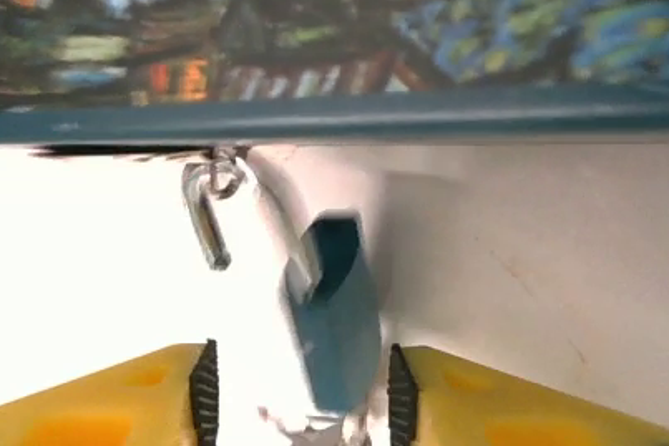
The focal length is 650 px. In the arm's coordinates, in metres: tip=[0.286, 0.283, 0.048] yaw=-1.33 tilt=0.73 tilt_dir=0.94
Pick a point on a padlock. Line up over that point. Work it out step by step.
Padlock: pixel (332, 329)
Where the gripper would land: (333, 363)
Offset right in the image ≈ 0.001 m
Offset up in the image ≈ 0.006 m
Image right, in the arm's axes = (cos(yaw), sin(yaw)) = (cos(-1.33), sin(-1.33)) = (0.238, -0.971)
Image up, in the arm's axes = (-sin(yaw), cos(yaw)) = (0.971, 0.238)
Move = offset right · image right + offset up · image up = 0.001 · (0.238, -0.971) + 0.006 · (0.971, 0.238) = (0.006, 0.000) m
Goal = tip + move = (0.286, 0.283) + (0.006, 0.000) = (0.292, 0.283) m
Length of the move = √(0.006² + 0.000²) = 0.006 m
Lined up before the move (within 0.02 m)? 0.006 < 0.02, so yes
